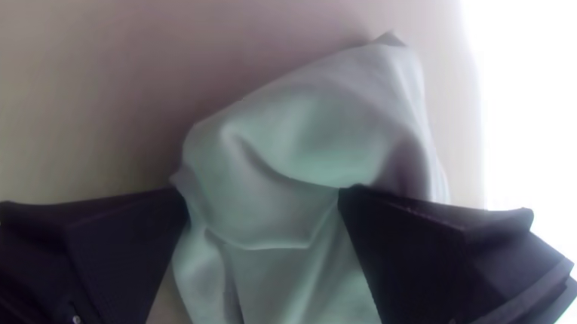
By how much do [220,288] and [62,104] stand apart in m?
0.11

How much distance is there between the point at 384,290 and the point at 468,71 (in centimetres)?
42.6

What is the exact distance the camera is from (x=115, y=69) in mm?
89

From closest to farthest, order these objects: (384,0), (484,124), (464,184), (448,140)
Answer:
(384,0) < (448,140) < (464,184) < (484,124)

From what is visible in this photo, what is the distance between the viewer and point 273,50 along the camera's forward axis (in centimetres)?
13.3

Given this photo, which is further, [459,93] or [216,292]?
[459,93]

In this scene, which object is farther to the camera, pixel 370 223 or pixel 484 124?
pixel 484 124

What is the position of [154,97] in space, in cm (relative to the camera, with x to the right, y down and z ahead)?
(-5.9, -2.7, 10.1)

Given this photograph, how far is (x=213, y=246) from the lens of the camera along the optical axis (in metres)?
0.10

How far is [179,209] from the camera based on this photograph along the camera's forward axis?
0.09 meters

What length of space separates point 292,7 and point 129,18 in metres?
0.10

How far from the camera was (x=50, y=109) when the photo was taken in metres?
0.07

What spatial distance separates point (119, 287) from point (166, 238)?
30 millimetres

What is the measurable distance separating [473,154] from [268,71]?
397 millimetres

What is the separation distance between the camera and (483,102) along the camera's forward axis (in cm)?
40.6

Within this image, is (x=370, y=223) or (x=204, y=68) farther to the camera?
(x=204, y=68)

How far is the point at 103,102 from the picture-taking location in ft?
0.29

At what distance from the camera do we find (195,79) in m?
0.11

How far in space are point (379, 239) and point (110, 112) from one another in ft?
0.38

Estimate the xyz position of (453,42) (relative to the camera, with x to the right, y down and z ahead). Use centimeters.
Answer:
(25.8, -17.0, 30.5)

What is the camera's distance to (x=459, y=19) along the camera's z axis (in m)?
0.34

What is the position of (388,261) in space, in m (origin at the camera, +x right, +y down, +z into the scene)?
(0.033, 0.033, 0.075)

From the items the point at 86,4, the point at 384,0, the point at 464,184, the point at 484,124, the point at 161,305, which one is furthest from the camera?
the point at 484,124
